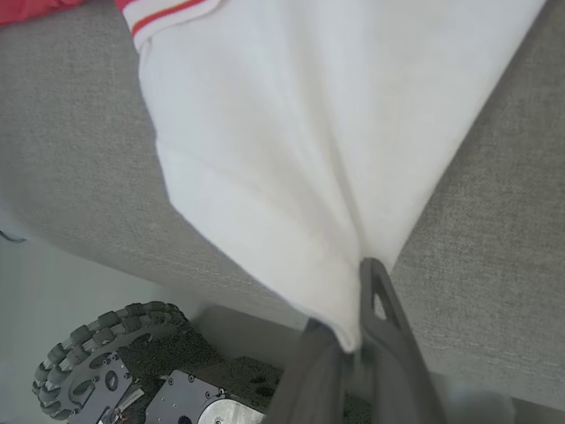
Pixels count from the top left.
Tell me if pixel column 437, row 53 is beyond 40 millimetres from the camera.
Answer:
Yes.
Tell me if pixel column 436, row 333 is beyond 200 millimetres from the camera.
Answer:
No.
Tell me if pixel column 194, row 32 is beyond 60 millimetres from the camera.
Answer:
Yes.
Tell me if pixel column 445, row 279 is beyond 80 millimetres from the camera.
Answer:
Yes.
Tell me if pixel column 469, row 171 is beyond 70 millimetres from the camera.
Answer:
Yes.
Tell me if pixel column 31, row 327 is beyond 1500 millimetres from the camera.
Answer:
No.
